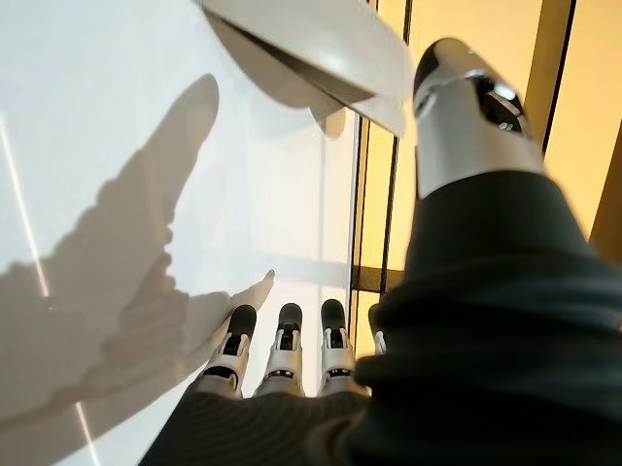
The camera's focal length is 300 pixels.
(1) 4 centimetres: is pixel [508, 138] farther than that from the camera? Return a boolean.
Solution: True
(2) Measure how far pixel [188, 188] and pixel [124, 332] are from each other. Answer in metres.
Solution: 0.055 metres
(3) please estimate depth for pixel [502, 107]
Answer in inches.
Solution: 2.6 inches
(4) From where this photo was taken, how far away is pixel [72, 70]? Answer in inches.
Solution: 2.9 inches
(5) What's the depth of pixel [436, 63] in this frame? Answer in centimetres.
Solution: 7.7 centimetres
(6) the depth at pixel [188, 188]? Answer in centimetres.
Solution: 11.7 centimetres
